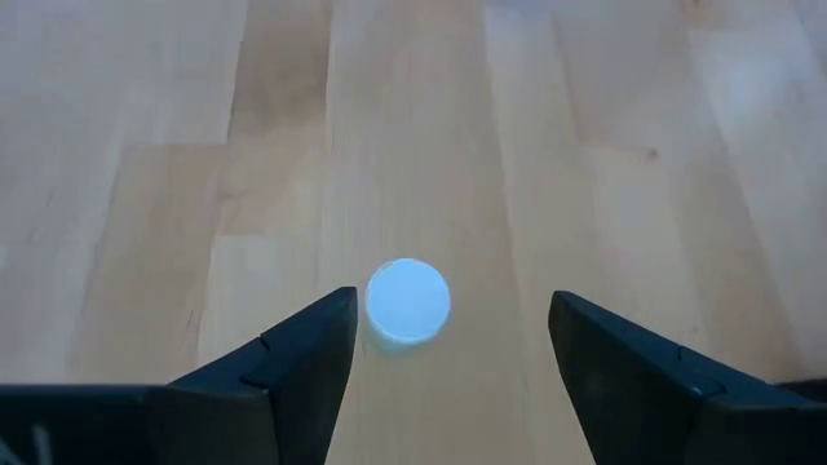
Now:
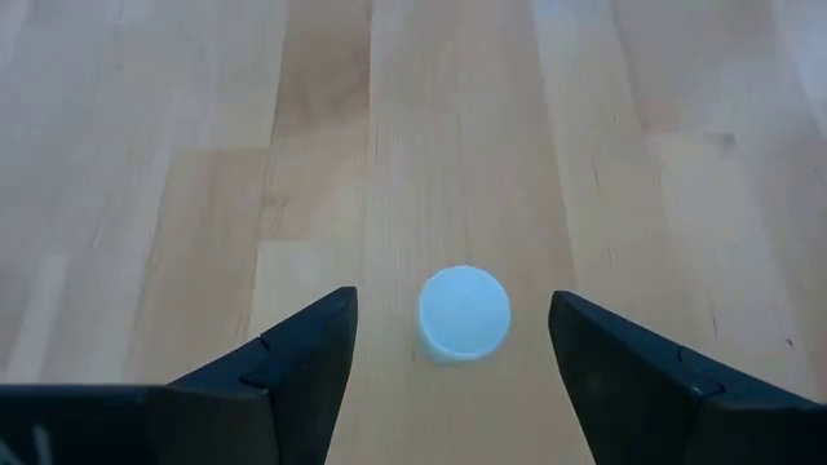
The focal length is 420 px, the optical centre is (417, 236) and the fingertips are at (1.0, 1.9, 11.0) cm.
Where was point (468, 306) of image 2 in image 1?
[411, 295]
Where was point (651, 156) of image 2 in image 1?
[585, 166]
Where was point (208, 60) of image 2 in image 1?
[163, 55]
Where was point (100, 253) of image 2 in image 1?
[43, 246]
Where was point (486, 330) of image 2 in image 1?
[427, 318]
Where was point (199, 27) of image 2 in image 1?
[154, 22]
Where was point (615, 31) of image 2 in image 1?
[557, 50]
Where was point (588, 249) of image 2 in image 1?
[524, 246]
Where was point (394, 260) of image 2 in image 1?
[347, 253]
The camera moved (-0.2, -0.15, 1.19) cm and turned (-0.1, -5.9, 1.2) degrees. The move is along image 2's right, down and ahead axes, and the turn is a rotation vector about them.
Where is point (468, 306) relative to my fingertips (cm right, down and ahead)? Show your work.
Same point in image 1: (411, 295)
Lens distortion: small
With the camera's turn undone = (411, 295) rotated by (0.1, 5.9, -1.2) degrees = (456, 294)
Disparity in x = 456 − 468 = -12 px
Pixels from centre = 456 − 417 = 39 px
Depth = (focal length × move right − pixels from centre × move ahead) / disparity = (420 × (-0.2) − 39 × 1.19) / (-12) = (-84 − 46.41) / (-12) = -130.41 / (-12) = 10.9 cm
Right of the camera = (x − centre x) × depth / focal length = (468 − 417) × 10.9 / 420 = 1.3 cm
Down from the camera = (y − centre y) × depth / focal length = (306 − 236) × 10.9 / 420 = 1.8 cm
Offset = (right, down, depth) − fingertips = (1.3, 1.8, 10.9) − (1.0, 1.9, 11.0) = (0.3, -0.1, -0.1) cm
Between the fingers? yes
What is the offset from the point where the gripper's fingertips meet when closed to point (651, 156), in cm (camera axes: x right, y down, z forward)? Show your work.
Same point in image 1: (585, 166)
Lens distortion: small, but the parallax is too slight for a reliable depth
Depth ≈ 20.9 cm
Right of the camera ≈ 11.8 cm
Down from the camera ≈ -4.0 cm
Offset = (right, down, depth) − fingertips = (11.8, -4.0, 20.9) − (1.0, 1.9, 11.0) = (10.8, -5.9, 9.9) cm
Between the fingers? no
